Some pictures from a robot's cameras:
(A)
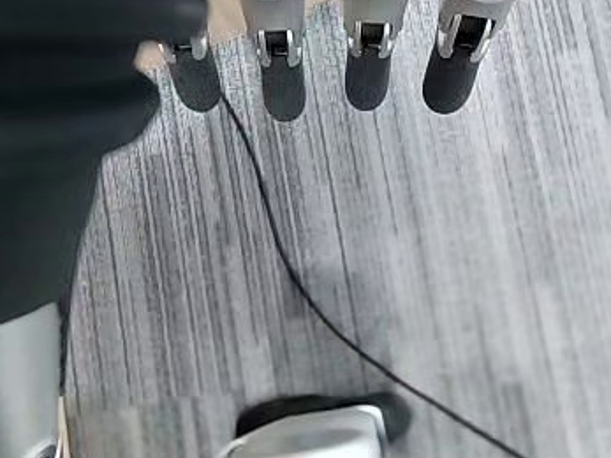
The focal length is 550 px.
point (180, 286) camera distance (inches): 24.4
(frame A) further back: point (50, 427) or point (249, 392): point (249, 392)
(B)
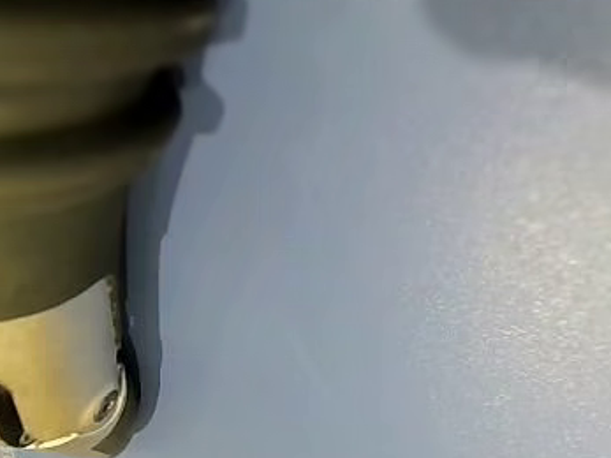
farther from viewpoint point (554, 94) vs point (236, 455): point (236, 455)
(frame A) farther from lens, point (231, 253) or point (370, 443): point (231, 253)
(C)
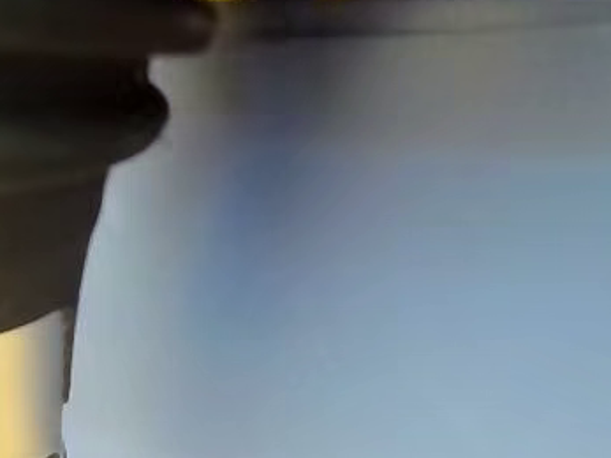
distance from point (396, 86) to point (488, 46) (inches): 0.7
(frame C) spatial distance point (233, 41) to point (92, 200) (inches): 2.4
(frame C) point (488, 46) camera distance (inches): 3.9
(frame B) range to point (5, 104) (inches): 3.2
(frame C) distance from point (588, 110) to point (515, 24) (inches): 1.9
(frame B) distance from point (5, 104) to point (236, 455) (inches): 3.2
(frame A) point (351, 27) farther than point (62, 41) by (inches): 4.6
